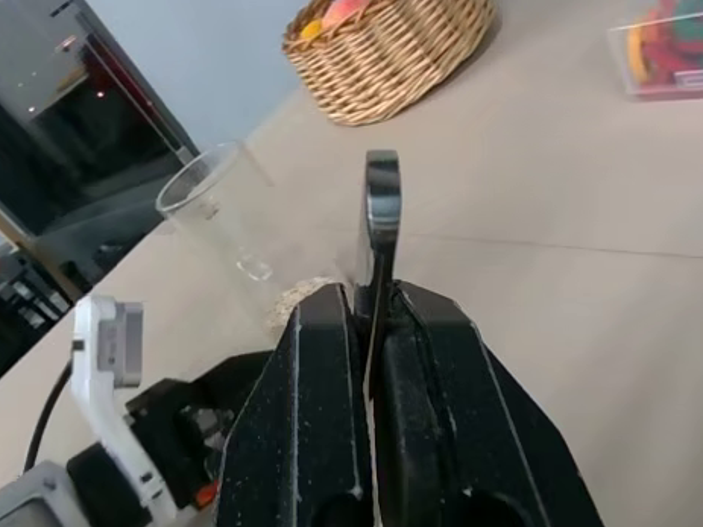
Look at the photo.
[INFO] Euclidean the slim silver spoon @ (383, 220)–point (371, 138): 497 millimeters
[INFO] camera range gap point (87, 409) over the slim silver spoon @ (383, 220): 197 millimeters
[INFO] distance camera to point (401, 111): 558 millimeters
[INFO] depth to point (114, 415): 270 millimeters
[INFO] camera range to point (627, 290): 282 millimeters
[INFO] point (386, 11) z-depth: 502 millimeters
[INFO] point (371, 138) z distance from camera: 553 millimeters
